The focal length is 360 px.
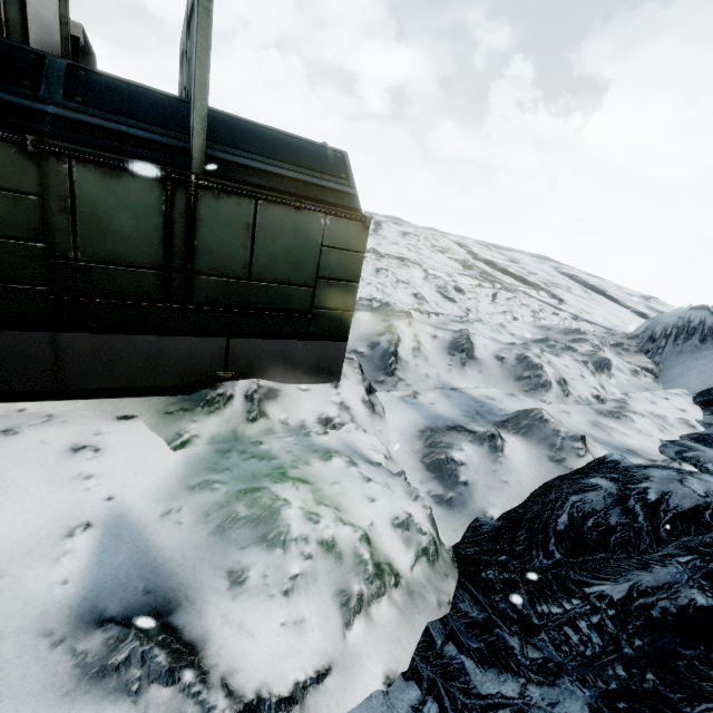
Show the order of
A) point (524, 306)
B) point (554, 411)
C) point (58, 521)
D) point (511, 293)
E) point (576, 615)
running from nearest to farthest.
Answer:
1. point (576, 615)
2. point (58, 521)
3. point (554, 411)
4. point (524, 306)
5. point (511, 293)

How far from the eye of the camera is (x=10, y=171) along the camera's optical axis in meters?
3.25

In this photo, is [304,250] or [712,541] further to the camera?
[304,250]

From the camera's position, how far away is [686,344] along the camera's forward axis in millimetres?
12883

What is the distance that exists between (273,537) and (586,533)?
3.01m

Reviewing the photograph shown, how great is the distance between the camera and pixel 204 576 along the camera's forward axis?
2.78 m

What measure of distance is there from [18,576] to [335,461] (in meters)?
2.72

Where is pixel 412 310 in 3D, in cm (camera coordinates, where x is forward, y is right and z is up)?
(1170, 185, 152)

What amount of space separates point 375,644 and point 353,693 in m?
0.35

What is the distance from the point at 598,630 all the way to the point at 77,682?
11.5ft

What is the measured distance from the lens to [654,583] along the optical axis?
9.50 feet

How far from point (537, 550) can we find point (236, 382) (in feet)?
13.4

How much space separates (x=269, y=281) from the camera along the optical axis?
470cm

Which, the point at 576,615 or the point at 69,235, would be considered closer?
the point at 576,615

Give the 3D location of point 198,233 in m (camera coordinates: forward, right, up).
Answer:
(4.12, -1.82, 1.42)

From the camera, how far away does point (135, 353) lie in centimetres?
429

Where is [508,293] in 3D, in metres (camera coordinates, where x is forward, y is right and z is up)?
(18.61, 7.94, 3.29)

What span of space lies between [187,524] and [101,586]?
0.70 meters

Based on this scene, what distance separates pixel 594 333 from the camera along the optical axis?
13.1 metres

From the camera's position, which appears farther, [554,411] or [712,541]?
[554,411]

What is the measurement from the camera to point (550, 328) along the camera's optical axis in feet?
46.2

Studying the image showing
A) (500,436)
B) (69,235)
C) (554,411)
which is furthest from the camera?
(554,411)

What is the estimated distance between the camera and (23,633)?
2314 millimetres
